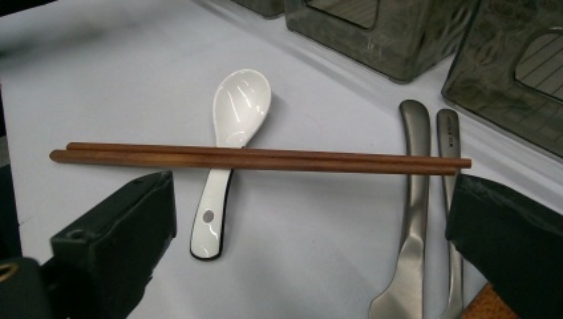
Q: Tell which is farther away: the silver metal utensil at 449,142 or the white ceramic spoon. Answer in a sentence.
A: From the camera's viewpoint, the farther of the silver metal utensil at 449,142 and the white ceramic spoon is the white ceramic spoon.
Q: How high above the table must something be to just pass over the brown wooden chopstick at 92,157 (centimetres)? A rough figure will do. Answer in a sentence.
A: Measured up from the table, the highest point of the brown wooden chopstick at 92,157 is at 3 centimetres.
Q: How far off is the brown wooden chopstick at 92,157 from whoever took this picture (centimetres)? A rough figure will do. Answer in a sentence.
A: In camera coordinates, the brown wooden chopstick at 92,157 has a depth of 19 centimetres.
